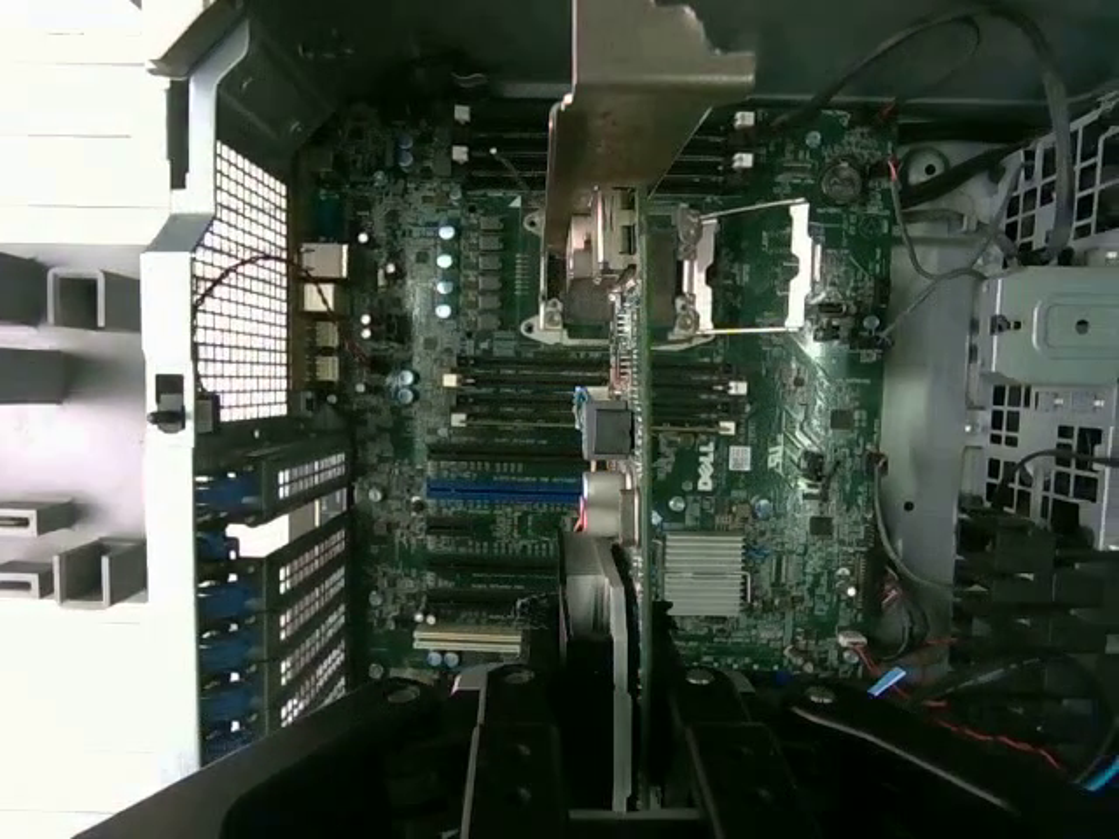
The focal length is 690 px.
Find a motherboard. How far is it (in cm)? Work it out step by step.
Location: (740, 341)
Edge pixels: (317, 394), (880, 394)
Apparent size = 880 − 317 = 563 px
True size ≈ 30.1 cm
Distance = focal length × true size / apparent size = 690 × 30.1 / 563 = 36.9 cm
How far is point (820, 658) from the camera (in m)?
0.378
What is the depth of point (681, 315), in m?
0.361
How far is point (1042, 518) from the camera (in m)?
0.329
